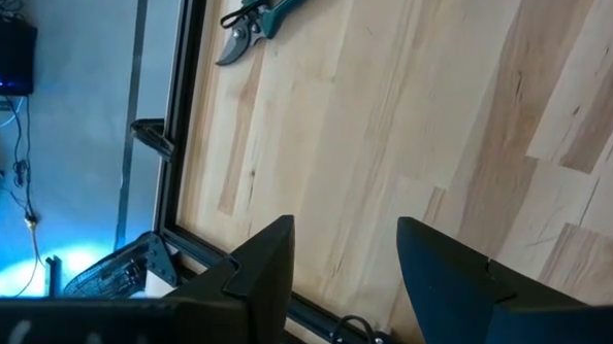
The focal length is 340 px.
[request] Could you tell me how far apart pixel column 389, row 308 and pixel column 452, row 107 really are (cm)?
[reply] 20.2
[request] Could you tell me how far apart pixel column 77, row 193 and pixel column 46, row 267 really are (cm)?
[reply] 84.2
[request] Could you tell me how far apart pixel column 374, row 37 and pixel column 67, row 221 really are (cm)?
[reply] 274.5
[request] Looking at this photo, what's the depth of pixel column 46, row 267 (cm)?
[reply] 260.5
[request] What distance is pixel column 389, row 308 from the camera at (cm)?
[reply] 33.0
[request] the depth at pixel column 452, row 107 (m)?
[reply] 0.281
